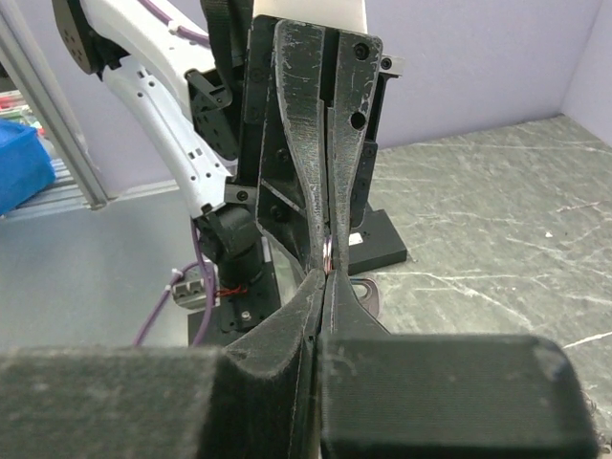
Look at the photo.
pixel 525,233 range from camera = 24.8in
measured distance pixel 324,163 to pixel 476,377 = 5.9in
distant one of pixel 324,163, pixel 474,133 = pixel 474,133
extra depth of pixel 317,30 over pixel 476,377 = 6.0in
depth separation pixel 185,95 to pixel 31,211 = 18.0in
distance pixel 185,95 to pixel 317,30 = 8.0in
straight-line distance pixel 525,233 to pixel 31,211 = 34.5in
